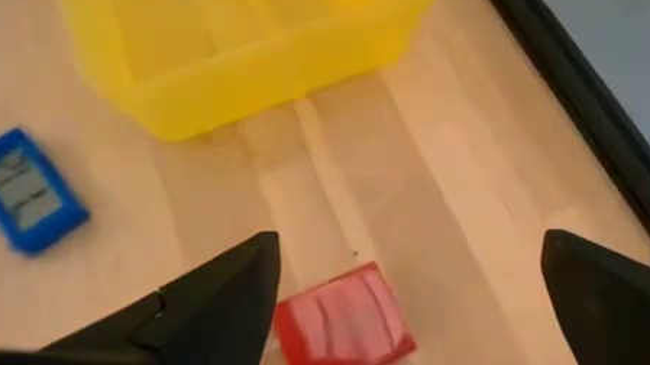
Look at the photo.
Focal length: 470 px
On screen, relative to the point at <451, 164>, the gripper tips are lower.
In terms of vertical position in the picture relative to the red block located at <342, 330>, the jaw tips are further up.
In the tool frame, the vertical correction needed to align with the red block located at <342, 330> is 8 cm down.
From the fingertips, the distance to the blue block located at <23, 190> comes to 23 cm.
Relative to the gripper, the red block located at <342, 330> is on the left.
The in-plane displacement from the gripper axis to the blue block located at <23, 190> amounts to 19 cm left and 4 cm down.
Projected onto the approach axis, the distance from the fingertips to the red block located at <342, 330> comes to 7 cm.
